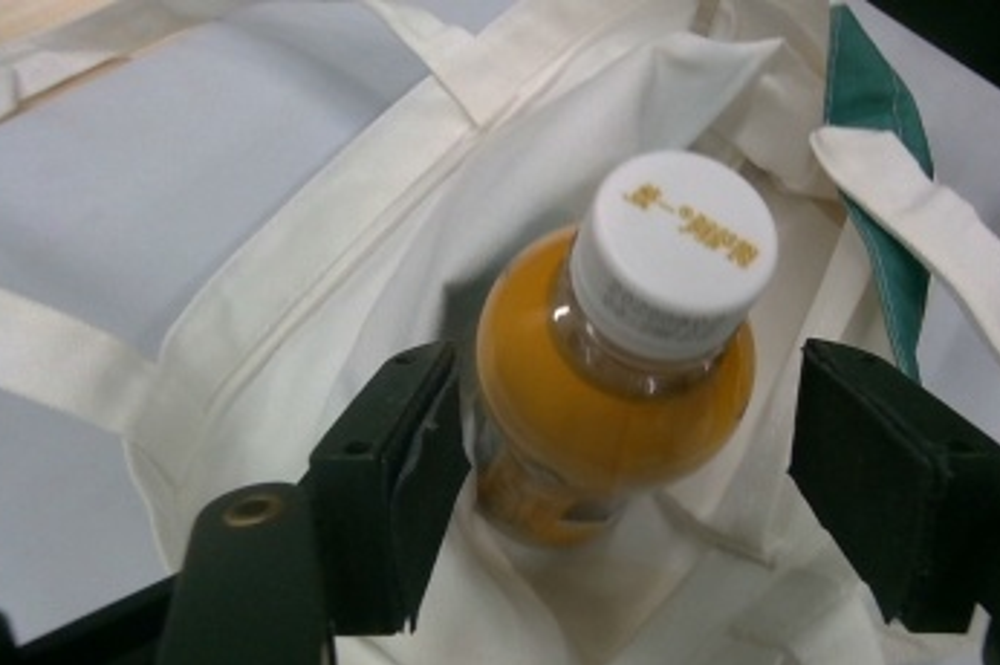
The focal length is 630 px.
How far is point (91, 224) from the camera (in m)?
0.252
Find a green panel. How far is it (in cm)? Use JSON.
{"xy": [871, 88], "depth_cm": 22.2}
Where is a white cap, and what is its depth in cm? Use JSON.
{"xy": [674, 247], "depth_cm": 9.2}
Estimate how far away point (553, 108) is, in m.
0.208
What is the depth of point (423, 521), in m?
0.082
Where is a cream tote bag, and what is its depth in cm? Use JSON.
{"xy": [391, 186], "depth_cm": 24.5}
